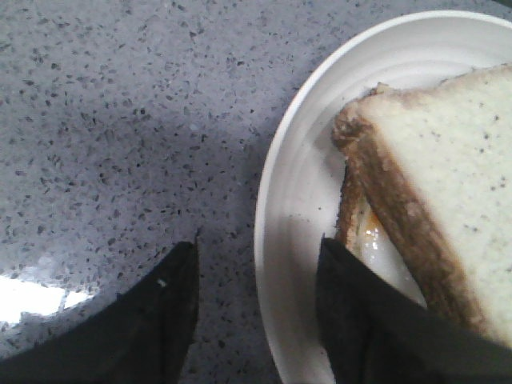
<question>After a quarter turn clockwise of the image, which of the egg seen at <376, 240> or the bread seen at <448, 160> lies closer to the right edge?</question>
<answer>The bread.</answer>
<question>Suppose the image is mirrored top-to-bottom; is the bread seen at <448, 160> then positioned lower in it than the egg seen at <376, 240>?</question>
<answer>Yes.</answer>
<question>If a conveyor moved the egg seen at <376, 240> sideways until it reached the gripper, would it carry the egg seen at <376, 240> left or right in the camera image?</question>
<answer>Left.</answer>
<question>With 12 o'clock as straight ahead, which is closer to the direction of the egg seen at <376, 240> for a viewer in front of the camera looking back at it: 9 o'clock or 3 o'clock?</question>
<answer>9 o'clock.</answer>
